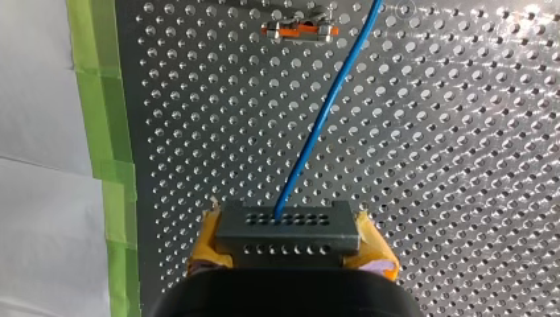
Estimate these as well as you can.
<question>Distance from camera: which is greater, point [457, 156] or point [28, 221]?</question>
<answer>point [28, 221]</answer>
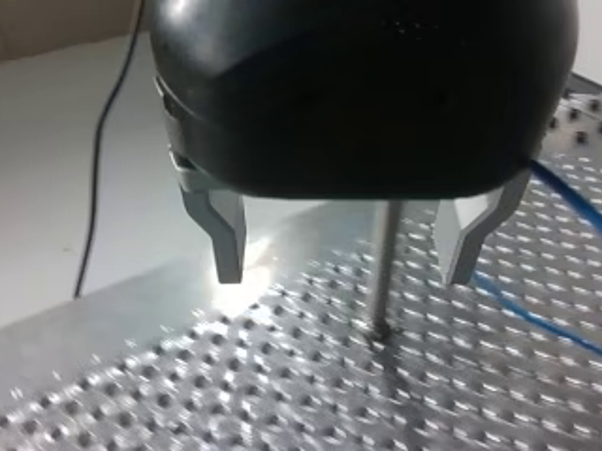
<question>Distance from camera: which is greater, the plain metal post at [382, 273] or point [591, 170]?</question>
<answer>point [591, 170]</answer>
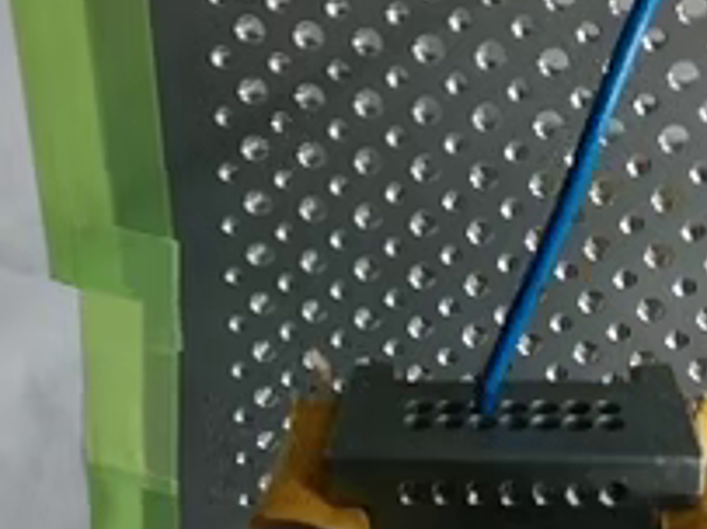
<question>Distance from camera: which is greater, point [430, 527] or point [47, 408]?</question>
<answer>point [47, 408]</answer>
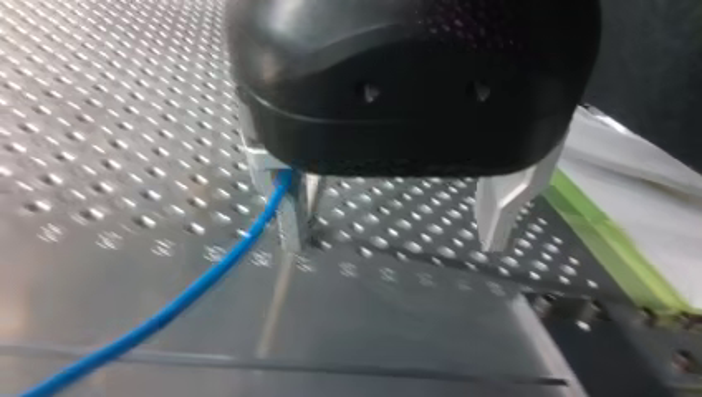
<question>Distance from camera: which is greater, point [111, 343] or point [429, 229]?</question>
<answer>point [429, 229]</answer>
